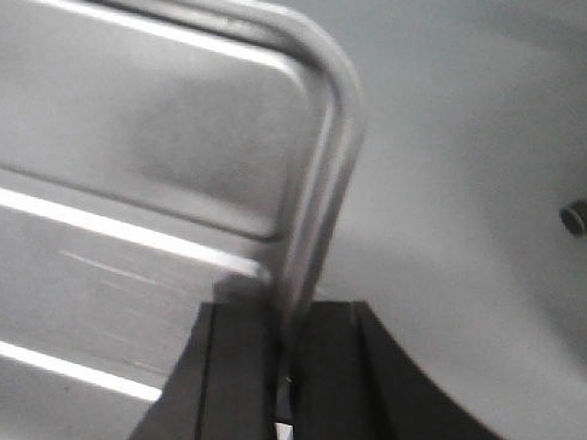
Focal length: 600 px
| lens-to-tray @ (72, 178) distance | 4.8 inches |
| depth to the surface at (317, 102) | 4.1 inches |
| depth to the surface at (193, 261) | 4.9 inches |
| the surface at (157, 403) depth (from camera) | 3.3 inches |
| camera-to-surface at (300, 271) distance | 4.4 inches |
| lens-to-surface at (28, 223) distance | 5.0 inches |
